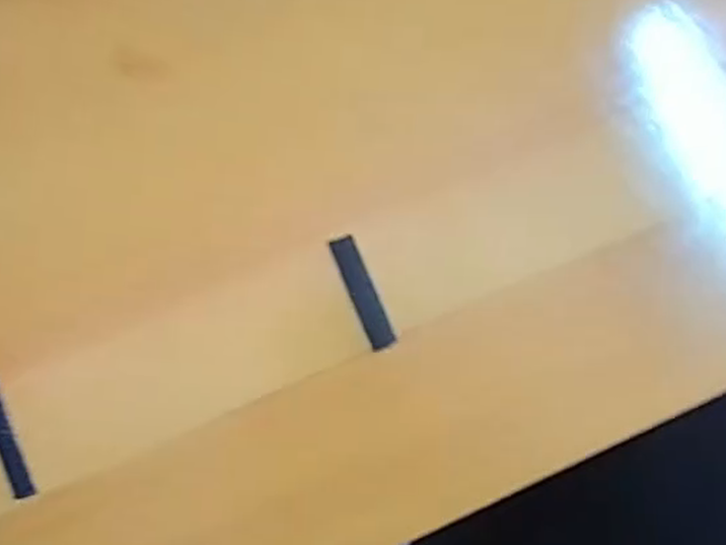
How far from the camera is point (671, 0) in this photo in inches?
12.52

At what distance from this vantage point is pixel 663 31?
0.323 m

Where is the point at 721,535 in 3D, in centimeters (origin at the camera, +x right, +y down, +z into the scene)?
(17.1, 12.5, 35.6)

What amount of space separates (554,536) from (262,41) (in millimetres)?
287

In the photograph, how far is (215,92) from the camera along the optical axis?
359mm

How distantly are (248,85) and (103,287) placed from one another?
0.117m

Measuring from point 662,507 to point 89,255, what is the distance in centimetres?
30.2

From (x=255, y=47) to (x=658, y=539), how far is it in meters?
0.308

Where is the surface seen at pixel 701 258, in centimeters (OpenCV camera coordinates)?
(14.8, -0.6, 33.0)

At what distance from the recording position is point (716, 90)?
0.316 meters

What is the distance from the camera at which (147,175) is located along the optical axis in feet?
1.183

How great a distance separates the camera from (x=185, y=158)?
36.5cm

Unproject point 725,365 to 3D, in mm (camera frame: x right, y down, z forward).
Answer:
(157, 41, 326)

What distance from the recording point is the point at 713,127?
320 millimetres

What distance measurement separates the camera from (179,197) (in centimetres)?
36.3

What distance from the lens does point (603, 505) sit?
0.380 metres

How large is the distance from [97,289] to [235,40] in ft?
0.435

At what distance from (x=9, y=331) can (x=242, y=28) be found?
6.71 inches
